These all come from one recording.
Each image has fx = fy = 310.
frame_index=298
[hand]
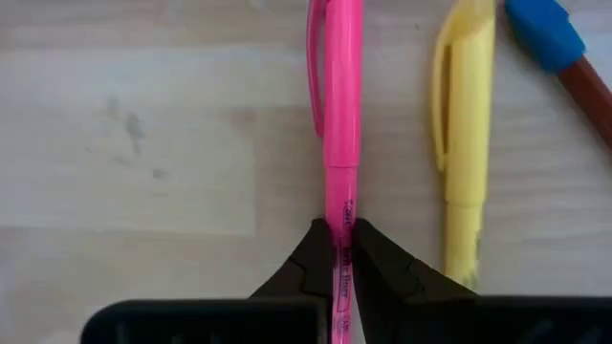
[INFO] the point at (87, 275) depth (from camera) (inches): 4.7
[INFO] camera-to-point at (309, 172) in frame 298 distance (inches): 3.9
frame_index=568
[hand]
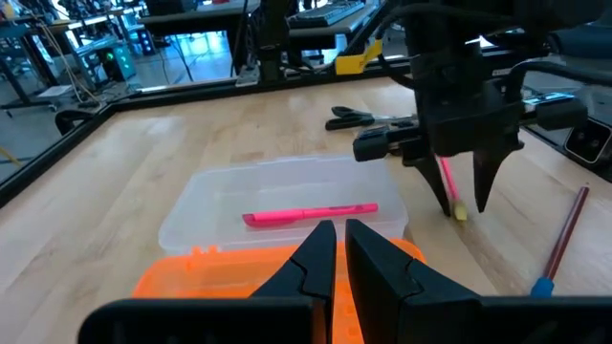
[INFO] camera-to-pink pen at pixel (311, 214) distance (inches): 12.3
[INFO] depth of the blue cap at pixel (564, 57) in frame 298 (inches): 3.3
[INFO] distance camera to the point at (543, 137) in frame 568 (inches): 16.0
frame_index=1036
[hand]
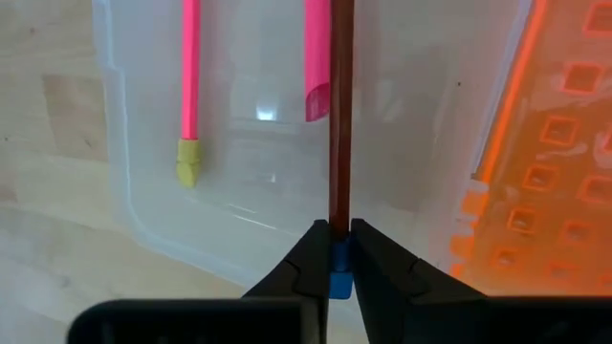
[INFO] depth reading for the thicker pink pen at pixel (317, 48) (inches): 4.3
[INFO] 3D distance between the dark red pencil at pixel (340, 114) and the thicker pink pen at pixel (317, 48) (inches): 1.3
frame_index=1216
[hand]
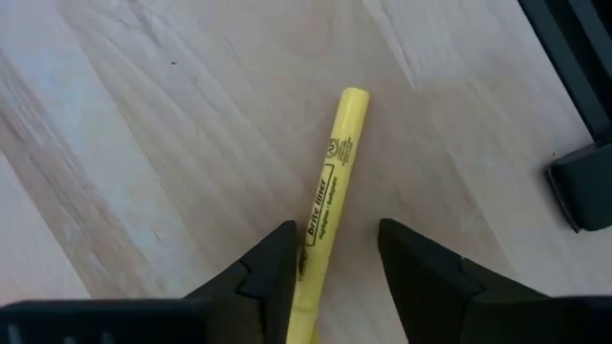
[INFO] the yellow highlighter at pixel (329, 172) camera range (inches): 3.6
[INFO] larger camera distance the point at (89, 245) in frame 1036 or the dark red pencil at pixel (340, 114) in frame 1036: point at (89, 245) in frame 1036
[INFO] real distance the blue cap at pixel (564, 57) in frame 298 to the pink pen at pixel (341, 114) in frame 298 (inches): 2.5
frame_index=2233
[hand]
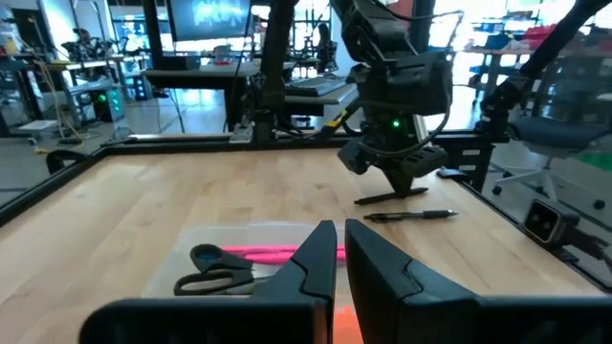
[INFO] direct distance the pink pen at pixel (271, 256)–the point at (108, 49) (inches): 193.6
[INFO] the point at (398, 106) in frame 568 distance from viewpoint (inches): 21.7
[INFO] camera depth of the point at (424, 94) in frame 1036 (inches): 4.3
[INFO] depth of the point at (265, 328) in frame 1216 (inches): 2.4
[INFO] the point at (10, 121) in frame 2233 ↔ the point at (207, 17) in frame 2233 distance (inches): 153.7
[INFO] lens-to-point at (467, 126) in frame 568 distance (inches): 8.6
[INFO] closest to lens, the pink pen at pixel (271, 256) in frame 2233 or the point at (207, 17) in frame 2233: pink pen at pixel (271, 256) in frame 2233
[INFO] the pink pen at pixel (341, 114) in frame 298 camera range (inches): 3.5
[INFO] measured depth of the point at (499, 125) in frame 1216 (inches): 3.5
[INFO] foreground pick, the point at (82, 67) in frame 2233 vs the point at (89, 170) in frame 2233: point at (89, 170) in frame 2233
